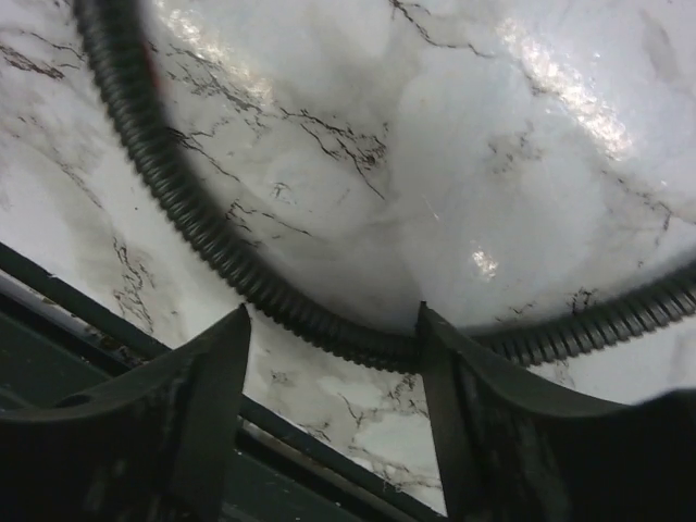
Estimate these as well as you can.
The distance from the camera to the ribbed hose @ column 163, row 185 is 13.2 centimetres.
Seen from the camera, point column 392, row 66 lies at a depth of 11.5 centimetres.
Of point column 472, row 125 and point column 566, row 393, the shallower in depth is point column 566, row 393.
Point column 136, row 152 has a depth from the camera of 12.8 centimetres.
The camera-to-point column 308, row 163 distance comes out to 13.0 centimetres.
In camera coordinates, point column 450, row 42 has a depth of 11.1 centimetres.
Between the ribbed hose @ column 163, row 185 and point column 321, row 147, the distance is 5.1 centimetres.
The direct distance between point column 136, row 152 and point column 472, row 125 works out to 10.0 centimetres.
